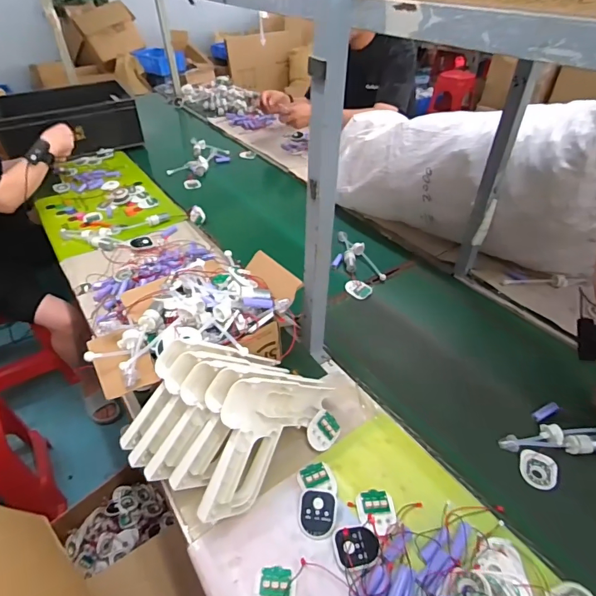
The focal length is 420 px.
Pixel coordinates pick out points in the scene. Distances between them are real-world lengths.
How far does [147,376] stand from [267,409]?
188mm

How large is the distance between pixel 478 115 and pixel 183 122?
156.5 centimetres

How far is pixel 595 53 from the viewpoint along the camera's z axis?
295mm

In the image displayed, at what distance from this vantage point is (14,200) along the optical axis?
1140mm

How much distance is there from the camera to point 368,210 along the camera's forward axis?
3.840 feet

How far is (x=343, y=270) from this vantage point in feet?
3.292

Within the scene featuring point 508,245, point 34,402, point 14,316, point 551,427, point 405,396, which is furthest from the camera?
point 34,402

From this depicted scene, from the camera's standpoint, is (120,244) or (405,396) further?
(120,244)

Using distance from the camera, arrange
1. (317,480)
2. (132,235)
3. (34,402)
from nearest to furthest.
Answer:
(317,480) < (132,235) < (34,402)

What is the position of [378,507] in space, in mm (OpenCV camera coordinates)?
(107, 279, 553)

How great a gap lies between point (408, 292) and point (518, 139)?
0.382 m

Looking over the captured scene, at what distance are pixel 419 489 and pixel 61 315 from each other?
115.7 cm

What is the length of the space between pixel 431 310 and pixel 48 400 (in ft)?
4.618

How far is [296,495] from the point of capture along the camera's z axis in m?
0.580

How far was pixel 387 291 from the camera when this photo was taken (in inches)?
37.83

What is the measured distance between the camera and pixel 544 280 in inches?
37.61

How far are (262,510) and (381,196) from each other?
2.695 ft

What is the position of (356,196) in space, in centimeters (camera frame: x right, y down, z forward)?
(16.4, -28.5, 117.0)

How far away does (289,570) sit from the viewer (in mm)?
503

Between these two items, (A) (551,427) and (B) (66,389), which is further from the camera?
(B) (66,389)

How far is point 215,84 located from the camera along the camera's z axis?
2175 millimetres

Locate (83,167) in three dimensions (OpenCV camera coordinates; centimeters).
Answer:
(-74.5, -45.2, 144.4)

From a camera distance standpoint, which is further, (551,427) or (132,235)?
(132,235)
